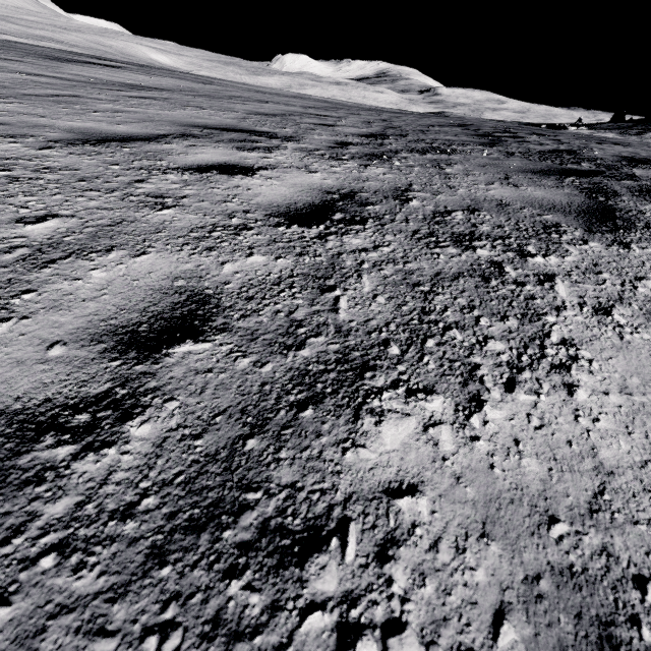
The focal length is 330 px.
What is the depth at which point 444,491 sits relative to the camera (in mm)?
803

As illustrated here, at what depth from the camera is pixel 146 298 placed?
1.27 meters

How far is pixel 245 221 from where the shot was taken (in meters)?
1.96

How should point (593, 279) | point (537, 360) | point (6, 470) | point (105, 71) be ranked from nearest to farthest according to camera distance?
point (6, 470) → point (537, 360) → point (593, 279) → point (105, 71)

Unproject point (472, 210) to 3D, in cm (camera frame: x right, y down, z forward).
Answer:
(112, -88, 248)

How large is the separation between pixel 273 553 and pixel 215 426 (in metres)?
0.35

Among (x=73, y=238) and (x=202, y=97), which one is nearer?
(x=73, y=238)

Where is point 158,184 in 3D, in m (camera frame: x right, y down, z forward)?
(-1.14, -0.96, 2.21)

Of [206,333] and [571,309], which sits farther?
[571,309]

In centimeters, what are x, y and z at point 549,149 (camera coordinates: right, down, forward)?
(390, -307, 566)

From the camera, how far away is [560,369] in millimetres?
1161

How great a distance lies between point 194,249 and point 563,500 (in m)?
1.69

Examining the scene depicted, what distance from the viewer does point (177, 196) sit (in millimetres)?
2098

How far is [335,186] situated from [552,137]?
26.0ft

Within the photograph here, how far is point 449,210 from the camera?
2449 millimetres

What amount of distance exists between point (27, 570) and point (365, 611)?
0.64 metres

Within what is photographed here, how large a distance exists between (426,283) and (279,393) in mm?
947

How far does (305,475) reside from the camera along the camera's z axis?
2.64 ft

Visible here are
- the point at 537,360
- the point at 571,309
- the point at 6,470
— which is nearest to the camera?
the point at 6,470

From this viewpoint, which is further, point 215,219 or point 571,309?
point 215,219

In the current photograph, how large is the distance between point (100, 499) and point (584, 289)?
2.06 metres

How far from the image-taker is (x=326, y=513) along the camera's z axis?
0.75 metres

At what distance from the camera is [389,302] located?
143cm
